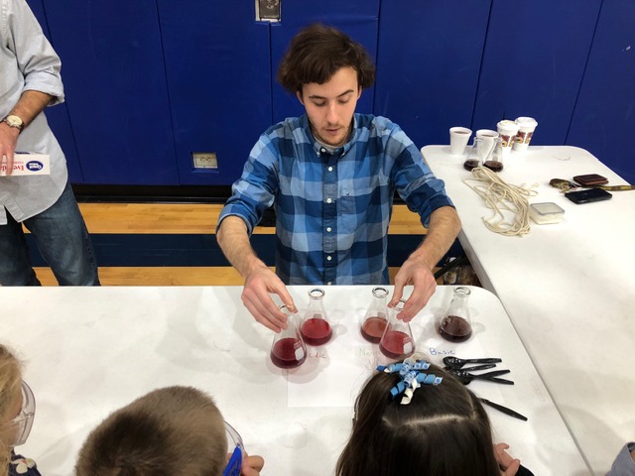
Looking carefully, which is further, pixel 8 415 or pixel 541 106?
pixel 541 106

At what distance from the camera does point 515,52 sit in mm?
2957

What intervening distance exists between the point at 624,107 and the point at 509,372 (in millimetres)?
2921

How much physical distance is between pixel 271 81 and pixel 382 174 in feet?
5.70

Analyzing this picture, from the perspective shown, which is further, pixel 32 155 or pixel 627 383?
pixel 32 155

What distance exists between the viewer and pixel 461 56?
9.68 ft

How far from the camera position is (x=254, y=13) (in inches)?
111

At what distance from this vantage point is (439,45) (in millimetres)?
2922

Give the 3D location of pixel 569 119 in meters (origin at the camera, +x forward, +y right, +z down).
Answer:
(3.18, 1.70, -0.80)

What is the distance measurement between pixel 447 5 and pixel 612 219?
1.74 metres

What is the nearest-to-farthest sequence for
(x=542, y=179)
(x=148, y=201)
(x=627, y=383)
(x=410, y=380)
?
(x=410, y=380), (x=627, y=383), (x=542, y=179), (x=148, y=201)

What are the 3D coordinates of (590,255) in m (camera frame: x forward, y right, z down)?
(1.50, 0.87, 0.06)

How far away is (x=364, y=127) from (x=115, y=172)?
7.83 ft

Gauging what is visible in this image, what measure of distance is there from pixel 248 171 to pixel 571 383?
1.05 m

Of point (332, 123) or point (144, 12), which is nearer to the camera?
point (332, 123)

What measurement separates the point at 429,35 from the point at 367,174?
5.86 feet

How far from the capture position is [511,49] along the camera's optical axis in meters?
2.95

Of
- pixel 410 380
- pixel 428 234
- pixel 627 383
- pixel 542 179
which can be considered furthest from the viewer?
pixel 542 179

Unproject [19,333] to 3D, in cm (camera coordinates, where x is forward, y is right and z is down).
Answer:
(115, -73, 23)

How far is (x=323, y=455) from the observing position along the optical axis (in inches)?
35.0

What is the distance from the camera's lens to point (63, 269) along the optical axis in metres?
1.88

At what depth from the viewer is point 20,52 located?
159cm

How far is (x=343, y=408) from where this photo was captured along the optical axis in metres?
0.98
